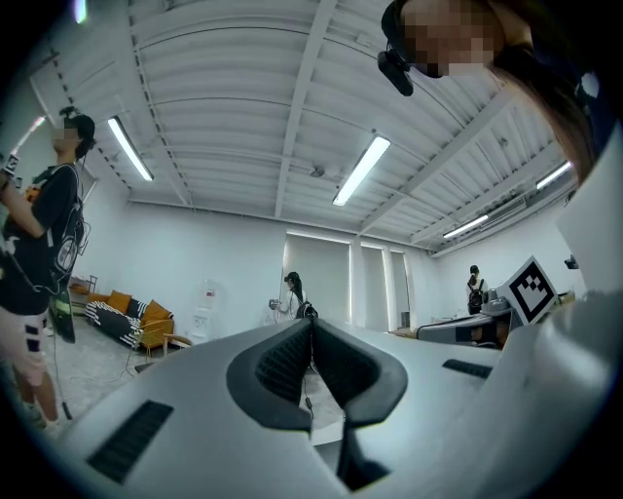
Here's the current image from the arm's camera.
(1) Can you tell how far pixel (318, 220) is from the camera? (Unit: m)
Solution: The camera is 3.324 m from pixel (318, 220).
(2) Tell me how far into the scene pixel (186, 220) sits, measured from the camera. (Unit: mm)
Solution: The depth is 2685 mm.
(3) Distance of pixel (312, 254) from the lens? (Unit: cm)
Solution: Around 339.0 cm.
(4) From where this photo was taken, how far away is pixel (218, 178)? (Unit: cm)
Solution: I'd say 227.1 cm.
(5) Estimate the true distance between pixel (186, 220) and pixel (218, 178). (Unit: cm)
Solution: That's roughly 134.7 cm.
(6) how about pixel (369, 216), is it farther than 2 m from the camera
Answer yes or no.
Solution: Yes
